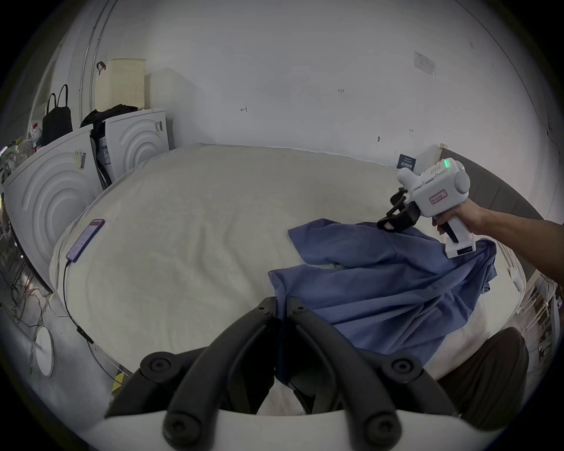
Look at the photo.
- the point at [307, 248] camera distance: 28.9cm
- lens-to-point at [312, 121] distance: 97.9cm
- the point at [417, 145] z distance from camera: 94.1cm
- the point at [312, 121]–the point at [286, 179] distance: 74.0cm
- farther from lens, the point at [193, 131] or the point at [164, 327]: the point at [193, 131]
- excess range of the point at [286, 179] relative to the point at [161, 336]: 37.5cm
